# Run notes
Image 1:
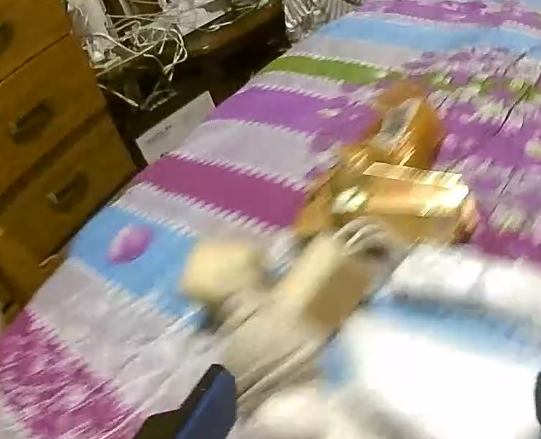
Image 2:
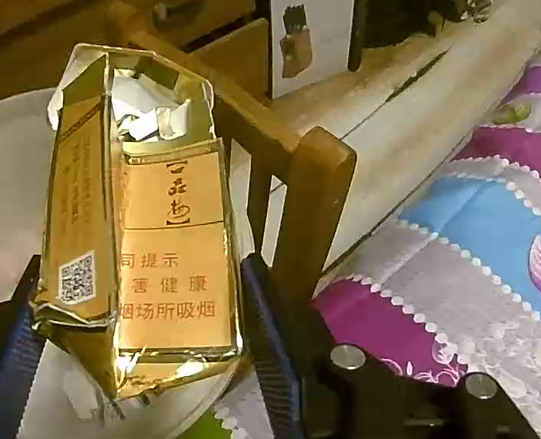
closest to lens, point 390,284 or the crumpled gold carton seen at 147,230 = the crumpled gold carton seen at 147,230
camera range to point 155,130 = 0.137 metres
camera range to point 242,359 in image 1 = 0.173 metres
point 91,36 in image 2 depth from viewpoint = 0.636 metres
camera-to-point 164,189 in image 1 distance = 0.370 metres
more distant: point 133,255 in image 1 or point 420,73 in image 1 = point 420,73 in image 1
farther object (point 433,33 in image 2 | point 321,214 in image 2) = point 433,33 in image 2
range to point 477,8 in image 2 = 1.223 metres
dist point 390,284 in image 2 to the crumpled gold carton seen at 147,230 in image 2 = 0.190 metres
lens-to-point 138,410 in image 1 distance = 0.218 metres
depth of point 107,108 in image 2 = 0.122 metres
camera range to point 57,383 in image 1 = 0.249 metres
